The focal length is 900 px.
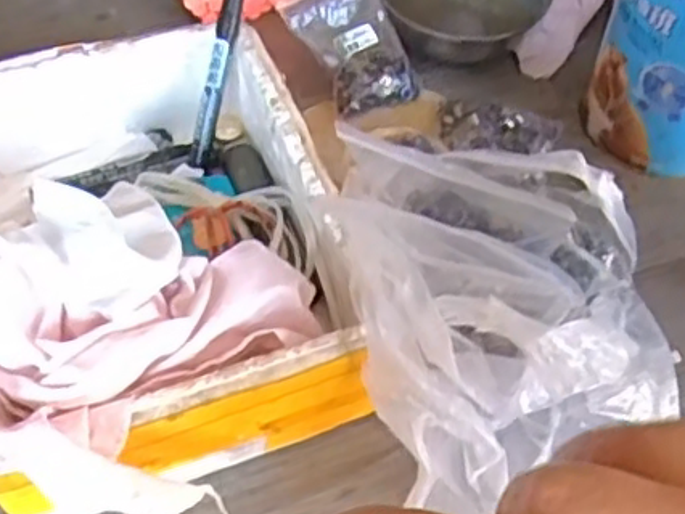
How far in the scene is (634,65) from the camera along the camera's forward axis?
643mm

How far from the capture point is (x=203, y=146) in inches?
24.74

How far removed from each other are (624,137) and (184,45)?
1.103 feet

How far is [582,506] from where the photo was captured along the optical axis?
16.5 cm

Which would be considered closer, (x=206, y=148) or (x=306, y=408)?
(x=306, y=408)

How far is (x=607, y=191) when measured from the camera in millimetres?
574

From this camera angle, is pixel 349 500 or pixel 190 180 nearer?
pixel 349 500

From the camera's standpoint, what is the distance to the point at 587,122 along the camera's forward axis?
719mm

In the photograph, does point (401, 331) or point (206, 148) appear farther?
point (206, 148)

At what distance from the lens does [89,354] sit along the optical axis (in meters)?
0.441

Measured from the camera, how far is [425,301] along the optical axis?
473 mm

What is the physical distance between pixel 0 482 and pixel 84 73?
28.8cm

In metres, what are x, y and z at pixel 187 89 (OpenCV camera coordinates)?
(-0.112, -0.121, 0.655)

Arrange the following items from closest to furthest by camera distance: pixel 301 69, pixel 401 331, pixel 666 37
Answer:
pixel 401 331 < pixel 666 37 < pixel 301 69

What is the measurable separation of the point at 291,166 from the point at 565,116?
10.50 inches

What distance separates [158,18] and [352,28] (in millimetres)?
175

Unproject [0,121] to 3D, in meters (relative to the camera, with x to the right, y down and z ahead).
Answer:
(-0.233, -0.092, 0.618)

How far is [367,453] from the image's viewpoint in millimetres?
555

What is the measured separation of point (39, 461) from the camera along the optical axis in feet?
1.418

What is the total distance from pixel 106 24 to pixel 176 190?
246 millimetres

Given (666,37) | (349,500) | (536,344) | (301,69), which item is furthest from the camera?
(301,69)

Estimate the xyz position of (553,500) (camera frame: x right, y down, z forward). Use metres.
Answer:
(0.040, 0.046, 0.169)

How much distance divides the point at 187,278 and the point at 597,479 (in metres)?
0.360
